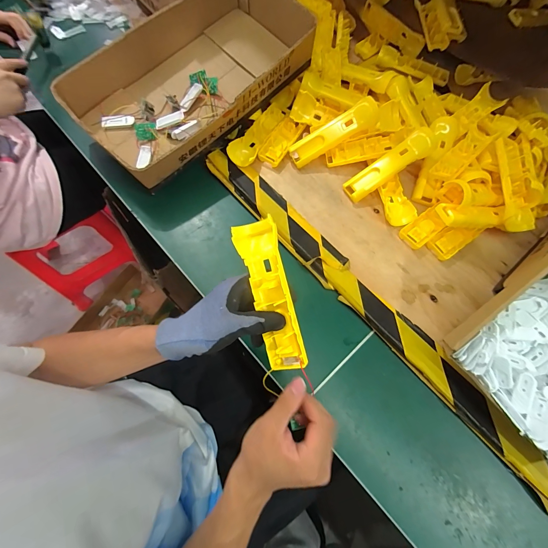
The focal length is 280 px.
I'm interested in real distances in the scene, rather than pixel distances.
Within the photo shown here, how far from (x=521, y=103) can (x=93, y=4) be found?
1.018m

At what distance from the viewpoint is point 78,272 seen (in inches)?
39.83

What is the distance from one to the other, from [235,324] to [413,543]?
345 millimetres

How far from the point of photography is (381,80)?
543 millimetres

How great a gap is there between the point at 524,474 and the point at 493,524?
7.3cm

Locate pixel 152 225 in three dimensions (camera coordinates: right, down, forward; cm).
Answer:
(-20.9, -8.4, 48.8)

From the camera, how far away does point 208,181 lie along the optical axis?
1.736ft

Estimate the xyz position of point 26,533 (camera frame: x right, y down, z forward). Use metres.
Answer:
(-0.162, 0.170, 0.185)

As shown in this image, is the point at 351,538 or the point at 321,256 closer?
the point at 321,256

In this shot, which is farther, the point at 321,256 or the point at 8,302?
the point at 8,302

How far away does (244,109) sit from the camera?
1.648 feet

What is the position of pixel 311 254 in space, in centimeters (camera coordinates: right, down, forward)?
(6.1, -3.1, 46.2)

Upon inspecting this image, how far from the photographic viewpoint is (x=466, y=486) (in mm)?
364

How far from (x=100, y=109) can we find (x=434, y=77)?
2.283ft

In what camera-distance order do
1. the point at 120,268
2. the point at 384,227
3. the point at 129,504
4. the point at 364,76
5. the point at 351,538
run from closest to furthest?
the point at 129,504
the point at 384,227
the point at 364,76
the point at 351,538
the point at 120,268

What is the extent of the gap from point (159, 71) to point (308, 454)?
68.6cm

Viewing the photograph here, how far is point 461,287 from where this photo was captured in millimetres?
456

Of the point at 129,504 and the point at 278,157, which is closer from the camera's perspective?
the point at 129,504

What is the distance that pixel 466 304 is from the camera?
443mm

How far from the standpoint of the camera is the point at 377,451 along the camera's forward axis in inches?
14.71

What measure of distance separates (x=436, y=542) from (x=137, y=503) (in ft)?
1.153

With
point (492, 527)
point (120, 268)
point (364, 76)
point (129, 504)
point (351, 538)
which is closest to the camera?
point (129, 504)

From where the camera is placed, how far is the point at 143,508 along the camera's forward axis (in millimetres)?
272
